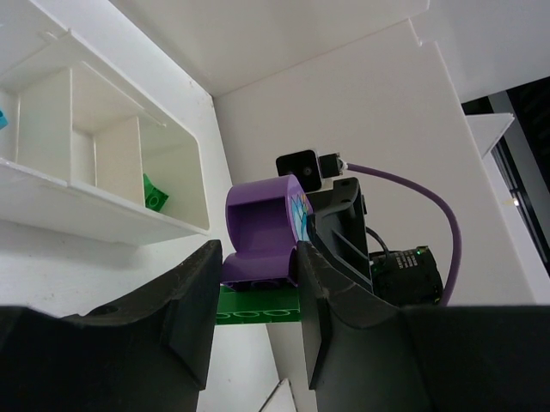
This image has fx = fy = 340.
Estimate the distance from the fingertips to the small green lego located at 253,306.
~2.6 centimetres

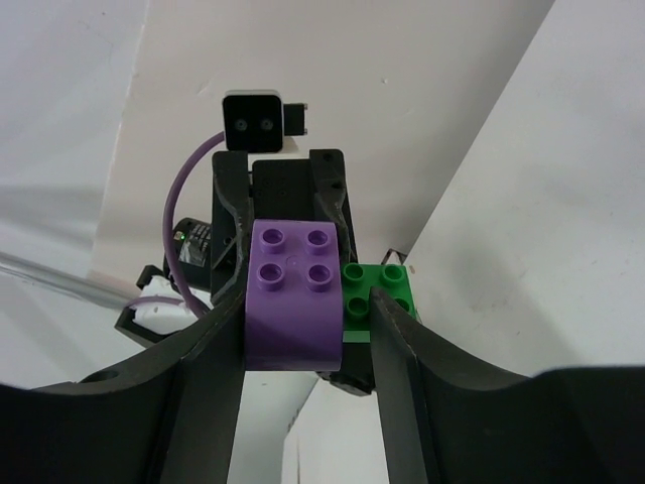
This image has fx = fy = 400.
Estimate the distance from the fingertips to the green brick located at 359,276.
~2.0 centimetres

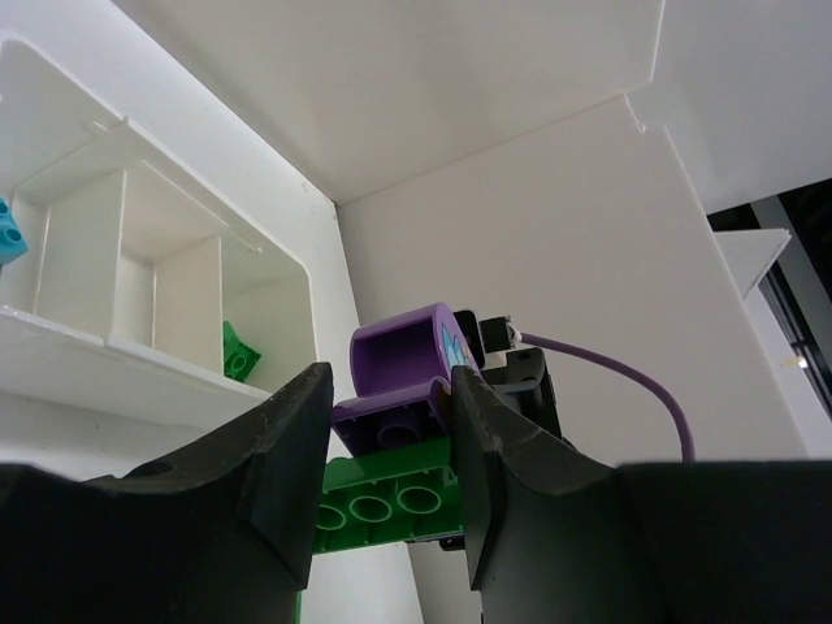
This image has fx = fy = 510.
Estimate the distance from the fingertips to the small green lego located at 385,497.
~3.6 centimetres

